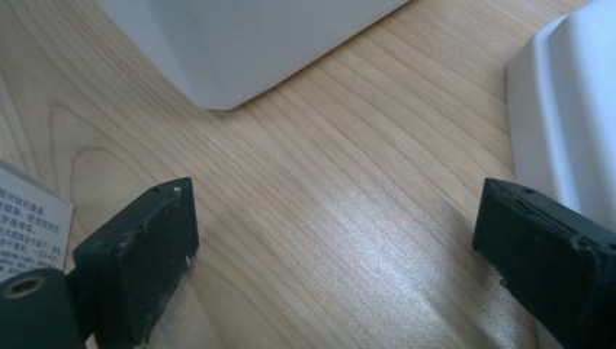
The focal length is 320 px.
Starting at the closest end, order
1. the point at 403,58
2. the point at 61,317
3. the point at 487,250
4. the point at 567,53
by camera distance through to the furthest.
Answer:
1. the point at 61,317
2. the point at 487,250
3. the point at 567,53
4. the point at 403,58

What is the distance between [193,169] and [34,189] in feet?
0.146

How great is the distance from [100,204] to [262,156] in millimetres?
57

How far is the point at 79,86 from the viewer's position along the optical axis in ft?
0.430

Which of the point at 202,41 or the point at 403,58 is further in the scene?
the point at 403,58

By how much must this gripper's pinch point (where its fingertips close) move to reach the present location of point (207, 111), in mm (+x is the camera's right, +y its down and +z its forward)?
(-48, -33, 12)

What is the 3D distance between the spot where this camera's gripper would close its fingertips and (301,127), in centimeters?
3.0

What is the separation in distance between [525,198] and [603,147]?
0.035 meters

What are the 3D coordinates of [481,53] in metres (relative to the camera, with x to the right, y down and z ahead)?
(0.077, -0.054, 0.137)

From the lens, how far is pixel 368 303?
0.091m

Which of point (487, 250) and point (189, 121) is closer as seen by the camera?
point (487, 250)

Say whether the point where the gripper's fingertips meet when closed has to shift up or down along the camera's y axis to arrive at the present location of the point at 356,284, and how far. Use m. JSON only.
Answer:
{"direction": "down", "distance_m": 0.024}

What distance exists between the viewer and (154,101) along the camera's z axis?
0.127 meters

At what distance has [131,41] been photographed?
14.3 centimetres

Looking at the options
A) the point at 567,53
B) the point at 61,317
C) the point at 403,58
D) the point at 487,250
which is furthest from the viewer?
the point at 403,58

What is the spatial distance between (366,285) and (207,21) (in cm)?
8.6

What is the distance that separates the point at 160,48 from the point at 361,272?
0.092 m

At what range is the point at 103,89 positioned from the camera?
0.130m

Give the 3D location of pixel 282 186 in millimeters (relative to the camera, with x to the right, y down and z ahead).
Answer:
(-8, 4, 109)

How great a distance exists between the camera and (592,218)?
0.081 m

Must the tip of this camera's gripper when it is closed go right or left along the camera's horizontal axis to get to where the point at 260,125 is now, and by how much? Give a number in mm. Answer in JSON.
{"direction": "left", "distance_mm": 27}

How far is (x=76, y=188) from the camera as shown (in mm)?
110

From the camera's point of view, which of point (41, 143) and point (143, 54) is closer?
point (41, 143)

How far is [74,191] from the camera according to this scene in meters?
0.109

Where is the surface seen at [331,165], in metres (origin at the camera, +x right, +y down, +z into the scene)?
(0.009, -0.004, 0.112)

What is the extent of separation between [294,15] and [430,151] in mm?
67

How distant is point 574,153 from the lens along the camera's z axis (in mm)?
90
